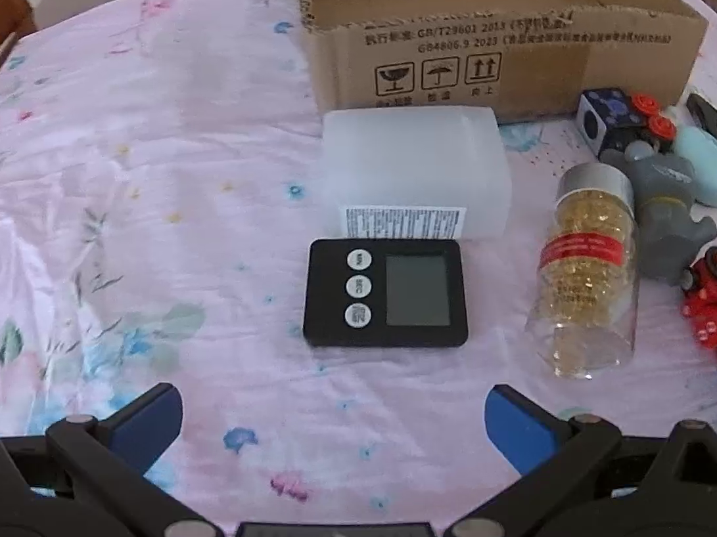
Can the hand, opened 40 millimeters, get around the frosted white container at (418, 171)?
No.
Along the viewing direction, how far away is the cardboard box at (575, 14)? Answer in millimeters. Tell me briefly.
205 millimeters from the camera.
Depth to the frosted white container at (418, 171), please. Answer in millimeters. Tell me briefly.
Looks like 202 millimeters.
